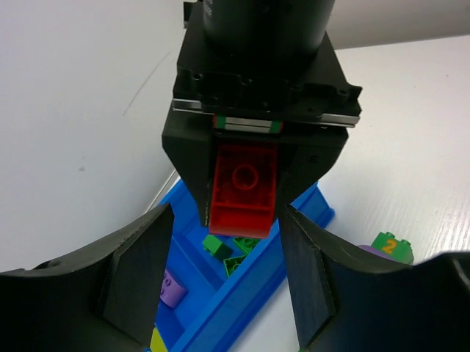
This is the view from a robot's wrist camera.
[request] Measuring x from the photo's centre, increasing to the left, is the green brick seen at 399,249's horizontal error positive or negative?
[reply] negative
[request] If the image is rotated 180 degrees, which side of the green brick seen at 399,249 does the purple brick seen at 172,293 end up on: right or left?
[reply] right
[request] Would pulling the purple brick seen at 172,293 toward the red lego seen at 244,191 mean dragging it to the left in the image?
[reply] no
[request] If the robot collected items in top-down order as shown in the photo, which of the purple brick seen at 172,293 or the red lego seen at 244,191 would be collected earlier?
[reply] the red lego
